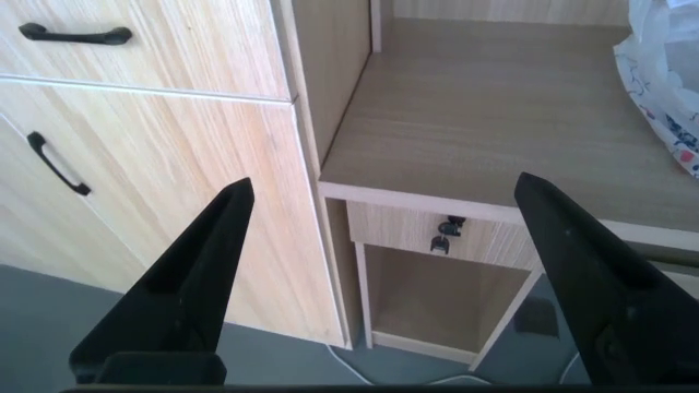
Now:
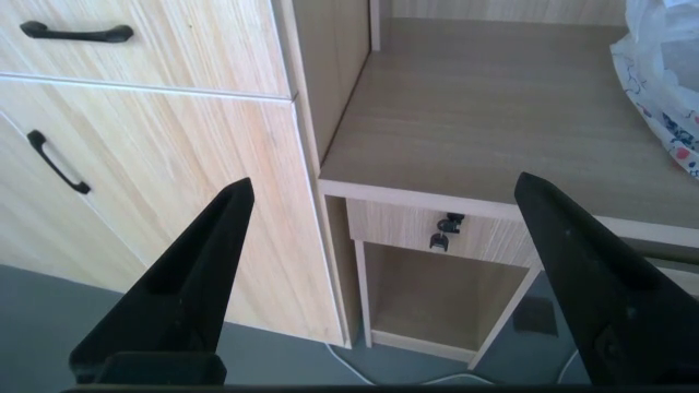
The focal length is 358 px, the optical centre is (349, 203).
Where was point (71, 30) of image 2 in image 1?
[70, 32]
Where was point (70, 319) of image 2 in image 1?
[71, 319]
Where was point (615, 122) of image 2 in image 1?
[618, 124]
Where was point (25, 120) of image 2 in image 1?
[25, 122]
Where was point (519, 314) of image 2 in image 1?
[520, 316]
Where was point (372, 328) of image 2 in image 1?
[373, 329]
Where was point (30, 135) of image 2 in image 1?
[29, 137]
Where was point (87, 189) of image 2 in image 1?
[88, 190]
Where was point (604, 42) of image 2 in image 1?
[607, 42]
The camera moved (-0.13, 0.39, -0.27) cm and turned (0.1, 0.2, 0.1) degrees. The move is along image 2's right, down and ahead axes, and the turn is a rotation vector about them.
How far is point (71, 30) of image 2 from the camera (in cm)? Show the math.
Match in image 1: (70, 32)
Lens distortion: small
With the camera's turn undone = (70, 32) rotated by (-0.1, -0.2, -0.1) degrees = (68, 33)
Disparity in x = 68 - 71 = -3 px, too small to triangulate
Estimated depth ≈ 35.7 cm
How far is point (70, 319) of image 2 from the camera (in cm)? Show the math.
Match in image 1: (71, 319)
Lens distortion: small
With the camera's turn undone = (71, 319) rotated by (-0.1, -0.2, -0.1) degrees = (69, 320)
Disparity in x = 69 - 70 = -1 px, too small to triangulate
Estimated depth ≈ 118.3 cm
